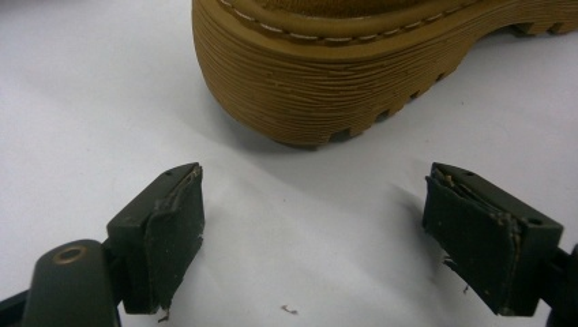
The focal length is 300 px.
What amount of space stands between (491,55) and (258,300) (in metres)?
0.154

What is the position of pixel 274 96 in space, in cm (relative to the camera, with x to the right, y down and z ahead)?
(-0.4, -2.1, 9.1)

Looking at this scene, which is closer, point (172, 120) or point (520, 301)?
point (520, 301)

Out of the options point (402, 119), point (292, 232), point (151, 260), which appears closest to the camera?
point (151, 260)

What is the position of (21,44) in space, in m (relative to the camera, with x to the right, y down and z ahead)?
(-0.136, -0.060, 0.150)

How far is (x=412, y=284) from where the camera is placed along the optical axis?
0.306 ft

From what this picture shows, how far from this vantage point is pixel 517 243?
0.194 feet

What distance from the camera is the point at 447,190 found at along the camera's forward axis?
0.076m

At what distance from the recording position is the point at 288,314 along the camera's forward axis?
0.089 metres

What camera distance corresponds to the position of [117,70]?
0.460ft

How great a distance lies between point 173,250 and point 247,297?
0.033 metres

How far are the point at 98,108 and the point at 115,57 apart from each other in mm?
32

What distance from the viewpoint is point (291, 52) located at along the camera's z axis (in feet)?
0.263

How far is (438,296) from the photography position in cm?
9.1

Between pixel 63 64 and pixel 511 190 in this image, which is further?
pixel 63 64

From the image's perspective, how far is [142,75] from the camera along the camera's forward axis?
138 mm

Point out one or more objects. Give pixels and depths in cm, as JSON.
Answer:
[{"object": "ribbed boot sole", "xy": [327, 82], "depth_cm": 8.6}]

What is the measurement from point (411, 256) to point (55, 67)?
0.177m
